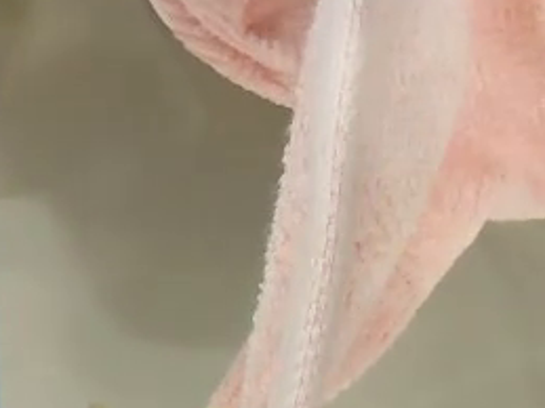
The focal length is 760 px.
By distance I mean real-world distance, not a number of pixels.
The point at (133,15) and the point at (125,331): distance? Roughly 24.3 cm
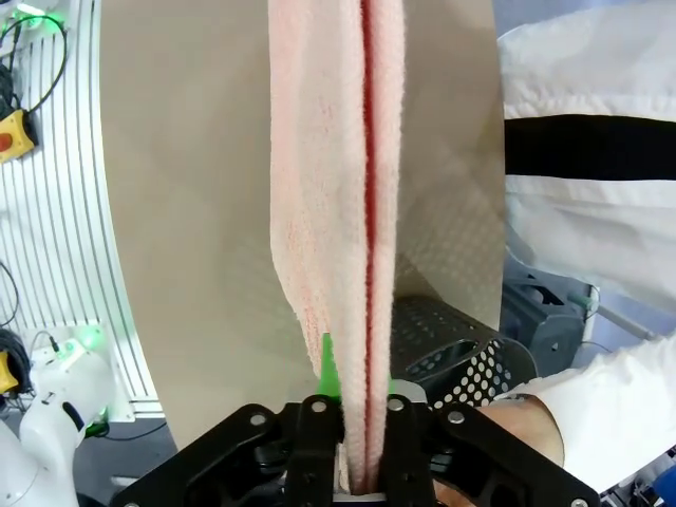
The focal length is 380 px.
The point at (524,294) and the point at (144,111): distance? Roughly 142.9 cm
